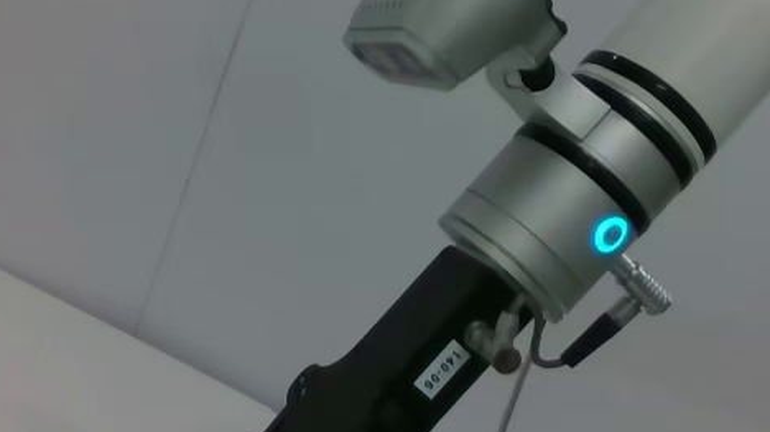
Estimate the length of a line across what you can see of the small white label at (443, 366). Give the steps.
Real span: about 2.5 cm
Opposite edges: (421, 393), (461, 347)
Apparent span = sqrt((461 - 421)^2 + (393 - 347)^2) = 61 px
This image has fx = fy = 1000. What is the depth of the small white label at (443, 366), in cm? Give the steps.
Depth = focal length * real span / apparent span = 1000 * 2.5 / 61 = 41.0 cm
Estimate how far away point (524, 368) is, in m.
0.869
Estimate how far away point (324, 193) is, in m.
0.973
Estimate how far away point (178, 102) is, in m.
1.059
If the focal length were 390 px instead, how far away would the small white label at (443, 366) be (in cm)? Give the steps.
Depth = focal length * real span / apparent span = 390 * 2.5 / 61 = 16.0 cm
